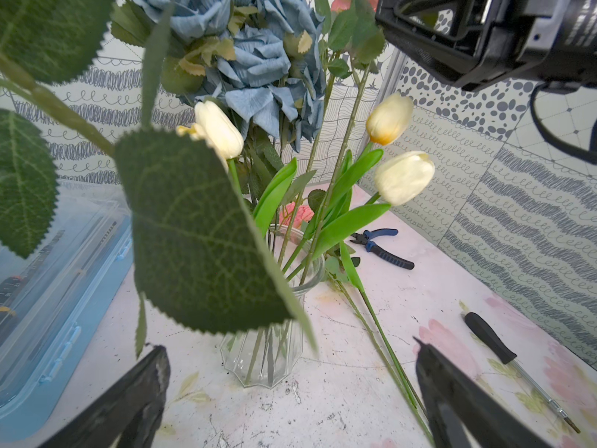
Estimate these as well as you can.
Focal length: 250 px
Which of point (96, 430) and point (586, 58) is at the front, depth-wise?
Answer:
point (96, 430)
Work out how much farther point (435, 208) lies from the camera than point (543, 338) does. Use inches. Just the number.
Answer:
8.5
Does point (133, 363) sit beyond the 6 inches mark from the camera?
Answer:
Yep.
Estimate how far from the lens point (409, 210) is. Use inches. Just the number.
Answer:
31.1
Estimate how far from the lens point (393, 71) is. Use inches. Just the number.
Answer:
28.3
